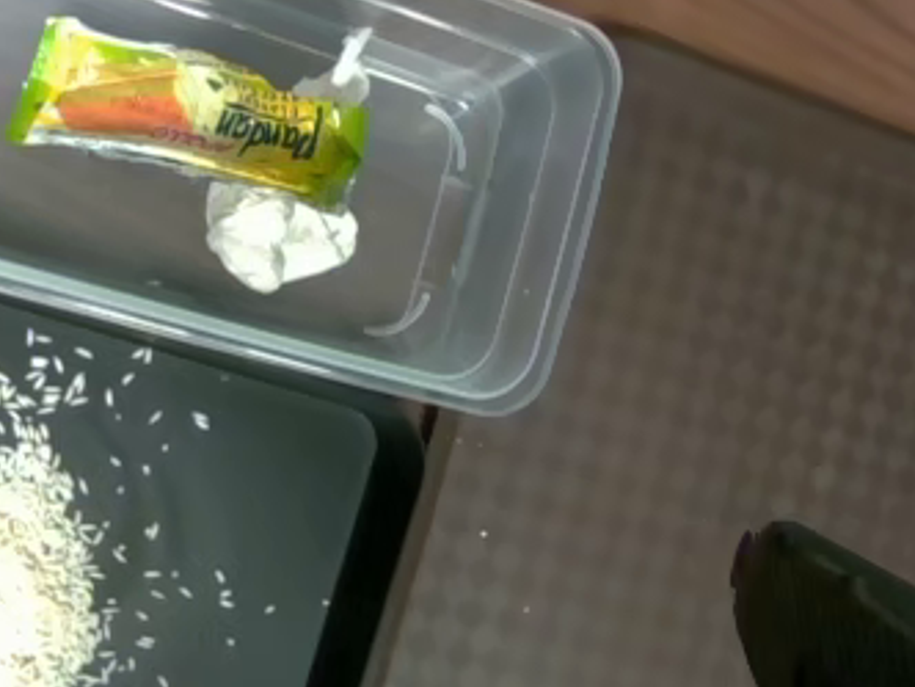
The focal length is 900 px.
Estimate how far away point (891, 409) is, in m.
0.424
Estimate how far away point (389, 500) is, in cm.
37.9
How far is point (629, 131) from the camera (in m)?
0.406
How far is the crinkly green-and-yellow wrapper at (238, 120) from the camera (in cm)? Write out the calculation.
Physical size: about 13.1 cm
Endpoints: (31, 77), (363, 147)
Apparent size = sqrt((363 - 31)^2 + (147 - 77)^2) = 339 px
Distance = focal length * physical size / apparent size = 900 * 13.1 / 339 = 34.8 cm
